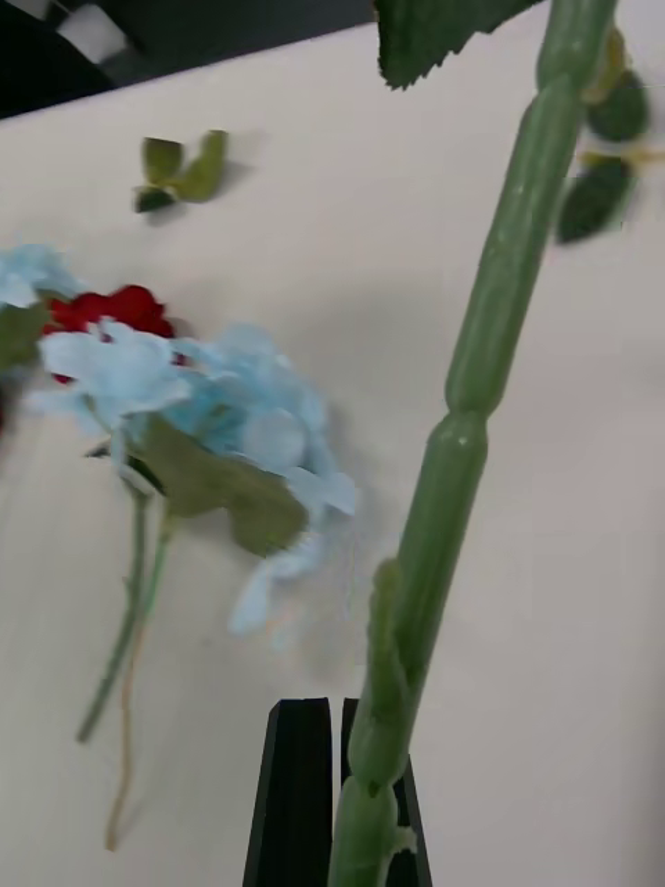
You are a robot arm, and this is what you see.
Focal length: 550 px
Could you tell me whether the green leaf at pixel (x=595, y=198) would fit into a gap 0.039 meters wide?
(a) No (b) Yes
b
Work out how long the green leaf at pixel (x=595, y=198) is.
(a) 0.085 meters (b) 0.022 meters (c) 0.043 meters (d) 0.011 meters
c
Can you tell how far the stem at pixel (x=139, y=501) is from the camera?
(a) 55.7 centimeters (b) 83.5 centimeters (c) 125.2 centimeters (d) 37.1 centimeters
d
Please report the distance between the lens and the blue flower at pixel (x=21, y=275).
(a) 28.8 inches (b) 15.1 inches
b
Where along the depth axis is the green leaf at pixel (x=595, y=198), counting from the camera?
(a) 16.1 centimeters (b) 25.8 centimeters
b
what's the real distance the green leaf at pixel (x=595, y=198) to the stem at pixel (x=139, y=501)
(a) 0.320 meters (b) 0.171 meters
a
